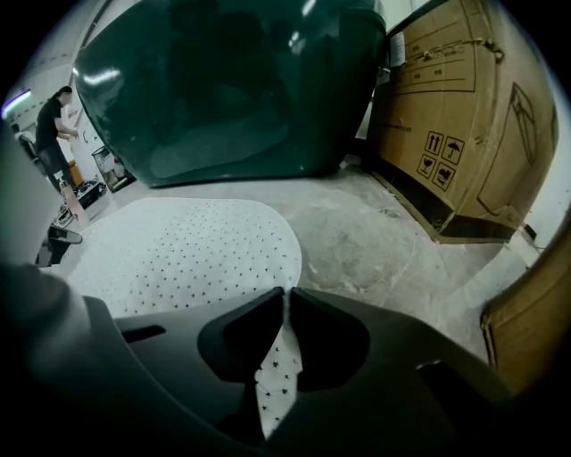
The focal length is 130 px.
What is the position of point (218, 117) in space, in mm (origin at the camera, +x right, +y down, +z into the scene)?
(-157, -238, 242)

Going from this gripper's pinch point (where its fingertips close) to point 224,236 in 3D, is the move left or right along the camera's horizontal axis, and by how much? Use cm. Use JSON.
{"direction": "left", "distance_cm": 8.0}

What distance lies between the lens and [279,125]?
0.880ft

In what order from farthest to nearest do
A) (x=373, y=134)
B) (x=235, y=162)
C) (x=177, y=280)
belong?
(x=373, y=134) > (x=235, y=162) > (x=177, y=280)

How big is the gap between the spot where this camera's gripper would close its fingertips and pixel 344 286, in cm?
8.7

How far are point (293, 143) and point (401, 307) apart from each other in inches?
14.40

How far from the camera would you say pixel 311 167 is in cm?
35.6

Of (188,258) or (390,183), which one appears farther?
(390,183)

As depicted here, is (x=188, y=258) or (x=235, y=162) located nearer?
(x=188, y=258)

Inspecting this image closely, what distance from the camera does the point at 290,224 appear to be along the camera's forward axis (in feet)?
0.753

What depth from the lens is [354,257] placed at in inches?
6.92

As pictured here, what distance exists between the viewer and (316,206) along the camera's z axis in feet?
0.895

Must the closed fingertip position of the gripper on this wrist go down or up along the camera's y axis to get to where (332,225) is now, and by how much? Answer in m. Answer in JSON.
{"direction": "up", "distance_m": 0.048}

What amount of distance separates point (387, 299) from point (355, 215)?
165 millimetres

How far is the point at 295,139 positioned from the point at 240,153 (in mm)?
142

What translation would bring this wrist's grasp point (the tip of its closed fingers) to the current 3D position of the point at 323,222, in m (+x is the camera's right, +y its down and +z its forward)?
(0.071, -0.052, 0.128)

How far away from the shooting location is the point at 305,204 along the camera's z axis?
0.910ft

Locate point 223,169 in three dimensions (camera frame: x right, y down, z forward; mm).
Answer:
(-177, -147, 342)

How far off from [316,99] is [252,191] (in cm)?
25.5

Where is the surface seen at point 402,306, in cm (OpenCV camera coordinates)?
(13.6, 10.0, 11.5)

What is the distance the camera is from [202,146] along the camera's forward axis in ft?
0.952

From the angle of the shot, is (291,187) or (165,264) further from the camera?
(291,187)

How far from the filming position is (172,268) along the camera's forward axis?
144 millimetres

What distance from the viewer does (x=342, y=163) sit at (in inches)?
21.31

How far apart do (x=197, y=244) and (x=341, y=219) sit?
0.787 ft

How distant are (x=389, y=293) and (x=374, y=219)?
0.503 feet

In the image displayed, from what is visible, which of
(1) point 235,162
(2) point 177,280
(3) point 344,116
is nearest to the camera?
(2) point 177,280
